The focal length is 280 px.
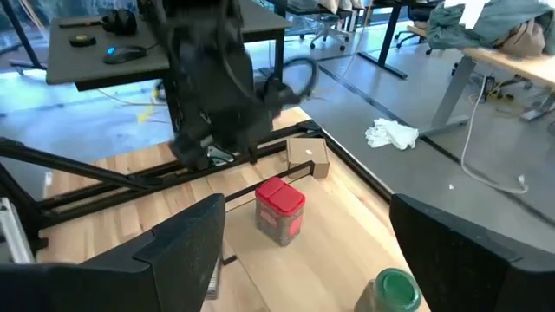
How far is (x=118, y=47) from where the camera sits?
0.906m

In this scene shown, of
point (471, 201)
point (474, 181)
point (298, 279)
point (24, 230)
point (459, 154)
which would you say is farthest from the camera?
point (459, 154)

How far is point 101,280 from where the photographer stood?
4.3 centimetres

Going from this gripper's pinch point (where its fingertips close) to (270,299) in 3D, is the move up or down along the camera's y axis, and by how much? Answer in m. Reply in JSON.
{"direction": "down", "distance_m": 0.166}

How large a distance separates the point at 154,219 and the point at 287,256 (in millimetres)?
363

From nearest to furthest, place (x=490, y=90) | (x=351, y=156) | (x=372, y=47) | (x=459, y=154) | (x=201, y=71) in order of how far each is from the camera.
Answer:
(x=201, y=71)
(x=351, y=156)
(x=459, y=154)
(x=490, y=90)
(x=372, y=47)

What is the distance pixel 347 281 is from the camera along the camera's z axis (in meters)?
0.387

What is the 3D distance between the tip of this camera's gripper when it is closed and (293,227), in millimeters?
314

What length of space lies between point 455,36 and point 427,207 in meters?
1.952

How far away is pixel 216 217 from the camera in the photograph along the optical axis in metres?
0.096

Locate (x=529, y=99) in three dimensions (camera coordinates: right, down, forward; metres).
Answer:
(2.584, -0.613, 2.906)

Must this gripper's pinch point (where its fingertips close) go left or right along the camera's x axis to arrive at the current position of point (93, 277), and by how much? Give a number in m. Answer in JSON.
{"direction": "left", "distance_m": 0.039}

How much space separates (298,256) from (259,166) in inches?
15.23

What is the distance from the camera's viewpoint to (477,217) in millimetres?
1684

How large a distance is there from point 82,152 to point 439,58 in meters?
4.126

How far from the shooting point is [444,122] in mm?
2322

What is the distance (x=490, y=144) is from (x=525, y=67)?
104.6 cm

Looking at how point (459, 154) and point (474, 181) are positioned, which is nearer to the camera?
point (474, 181)

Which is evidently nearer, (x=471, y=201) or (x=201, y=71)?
(x=201, y=71)

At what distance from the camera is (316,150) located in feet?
2.485

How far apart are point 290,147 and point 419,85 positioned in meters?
2.861

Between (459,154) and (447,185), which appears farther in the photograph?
(459,154)

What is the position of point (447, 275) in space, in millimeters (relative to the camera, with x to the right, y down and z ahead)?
(44, 32, 75)

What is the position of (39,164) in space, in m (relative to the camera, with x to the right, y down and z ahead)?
(-0.449, 0.012, 0.513)

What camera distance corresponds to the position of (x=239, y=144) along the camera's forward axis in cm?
36.5

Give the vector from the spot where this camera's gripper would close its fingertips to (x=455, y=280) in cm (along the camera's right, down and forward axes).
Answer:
(3.4, 1.3, -3.7)

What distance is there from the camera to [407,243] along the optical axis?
0.093 metres
